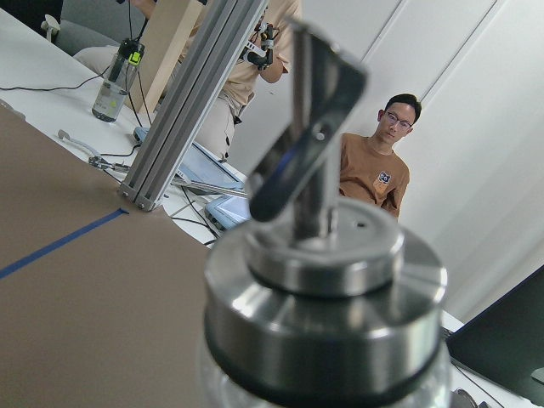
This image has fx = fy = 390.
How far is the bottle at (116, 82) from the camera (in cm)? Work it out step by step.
True size ≈ 23.8 cm
Opposite edges: (101, 119), (135, 39)
Size in pixels = √((135 − 101)² + (119 − 39)²) = 87 px
Distance = focal length × true size ÷ size in pixels = 390 × 23.8 ÷ 87 = 106.7 cm
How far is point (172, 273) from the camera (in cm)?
56.6
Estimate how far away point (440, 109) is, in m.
2.30
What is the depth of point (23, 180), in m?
0.55
